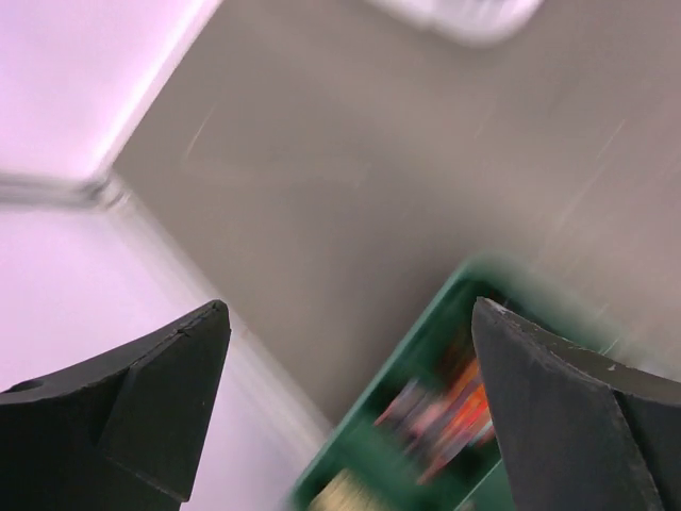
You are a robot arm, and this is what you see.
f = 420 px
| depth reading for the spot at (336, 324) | 17.5 inches |
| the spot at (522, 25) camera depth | 14.9 inches |
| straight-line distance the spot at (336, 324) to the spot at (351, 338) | 0.9 inches |
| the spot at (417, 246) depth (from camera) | 16.3 inches |
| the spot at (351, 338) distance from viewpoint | 17.3 inches |
